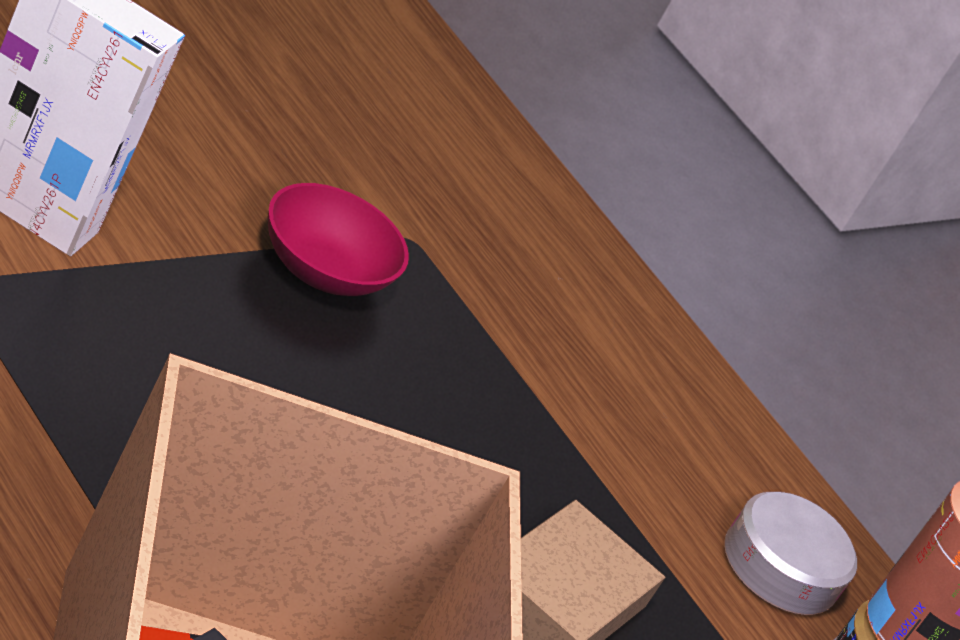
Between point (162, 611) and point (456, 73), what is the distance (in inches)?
27.53

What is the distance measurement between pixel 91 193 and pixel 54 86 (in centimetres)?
7.3

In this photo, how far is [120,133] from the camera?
1.573 meters

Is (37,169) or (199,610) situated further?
(37,169)

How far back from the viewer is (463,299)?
5.841ft

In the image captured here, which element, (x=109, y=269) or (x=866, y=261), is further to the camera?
(x=866, y=261)

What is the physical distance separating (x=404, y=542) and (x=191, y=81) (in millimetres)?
554

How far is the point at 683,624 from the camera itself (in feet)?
5.299

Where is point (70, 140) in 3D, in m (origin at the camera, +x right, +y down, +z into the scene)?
(-0.255, -0.112, 1.589)

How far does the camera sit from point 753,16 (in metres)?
3.775

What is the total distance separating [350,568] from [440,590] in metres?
0.052

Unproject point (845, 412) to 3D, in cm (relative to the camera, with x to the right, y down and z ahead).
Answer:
(48.0, 12.1, 334.5)

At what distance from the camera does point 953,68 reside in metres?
3.525

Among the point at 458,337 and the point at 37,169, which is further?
the point at 458,337

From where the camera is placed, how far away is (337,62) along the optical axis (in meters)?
1.942

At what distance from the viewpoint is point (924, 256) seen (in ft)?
12.290

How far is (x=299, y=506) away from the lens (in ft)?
4.540
